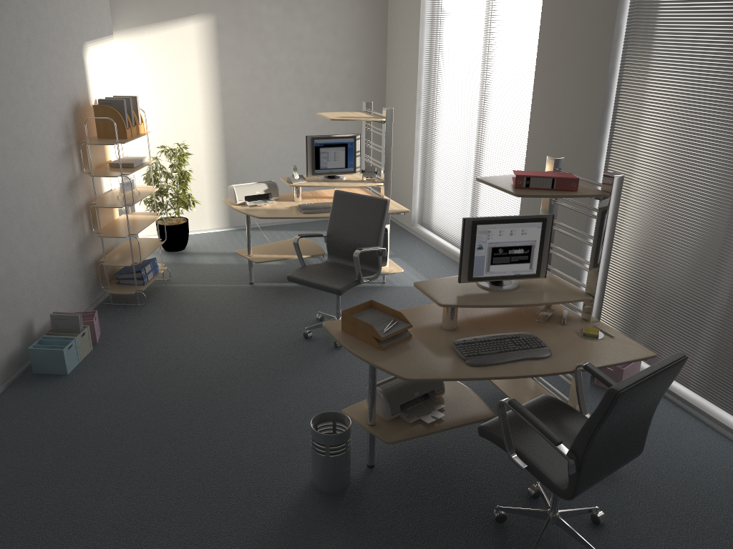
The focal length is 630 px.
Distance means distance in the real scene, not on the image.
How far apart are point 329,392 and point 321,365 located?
359 millimetres

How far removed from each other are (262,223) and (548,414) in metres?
5.12

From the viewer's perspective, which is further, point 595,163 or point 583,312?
point 595,163

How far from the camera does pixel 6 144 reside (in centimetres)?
413

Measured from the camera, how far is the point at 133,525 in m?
3.07

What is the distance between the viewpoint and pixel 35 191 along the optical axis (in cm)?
447

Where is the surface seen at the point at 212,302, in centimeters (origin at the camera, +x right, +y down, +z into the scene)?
(-133, 24, 548)

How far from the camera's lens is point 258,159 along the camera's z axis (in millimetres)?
7240

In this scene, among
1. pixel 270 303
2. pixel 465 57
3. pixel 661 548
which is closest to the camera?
pixel 661 548

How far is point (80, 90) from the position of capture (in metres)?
5.03

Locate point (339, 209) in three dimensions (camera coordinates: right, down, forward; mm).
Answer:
(-209, -503, 4931)

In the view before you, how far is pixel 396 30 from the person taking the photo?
7.11 meters

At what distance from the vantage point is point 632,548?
2.98m

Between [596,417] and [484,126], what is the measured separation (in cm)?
397

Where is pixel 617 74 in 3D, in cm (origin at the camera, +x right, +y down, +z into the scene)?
(172, -137, 435)

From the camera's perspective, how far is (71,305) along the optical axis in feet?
16.4

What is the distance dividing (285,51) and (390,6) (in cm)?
131

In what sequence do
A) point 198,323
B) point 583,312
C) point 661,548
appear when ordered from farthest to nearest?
point 198,323
point 583,312
point 661,548

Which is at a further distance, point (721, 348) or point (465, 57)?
point (465, 57)

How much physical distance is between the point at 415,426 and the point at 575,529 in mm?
915

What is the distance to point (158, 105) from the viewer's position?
663 centimetres

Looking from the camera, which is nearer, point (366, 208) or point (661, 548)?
point (661, 548)

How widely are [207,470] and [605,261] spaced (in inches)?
96.0
